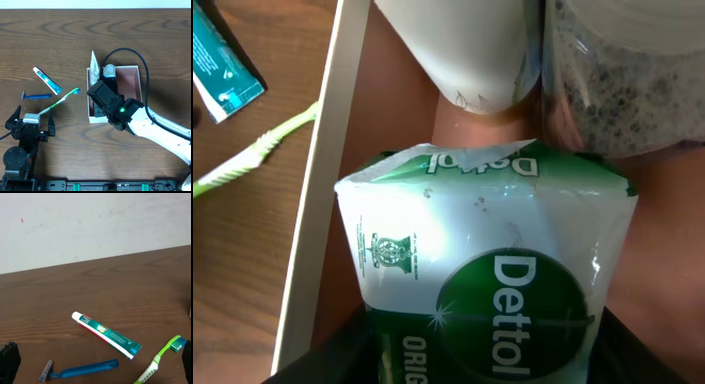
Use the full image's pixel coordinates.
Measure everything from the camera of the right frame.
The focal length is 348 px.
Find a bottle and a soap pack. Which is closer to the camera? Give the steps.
Bottle: at (465, 54), depth ≈ 9.3 cm
Soap pack: at (488, 246), depth ≈ 6.1 cm
Compare the depths: 6.1 < 9.3
Answer: soap pack
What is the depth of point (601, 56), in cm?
6.9
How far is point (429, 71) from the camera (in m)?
0.118
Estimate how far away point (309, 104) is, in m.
0.199
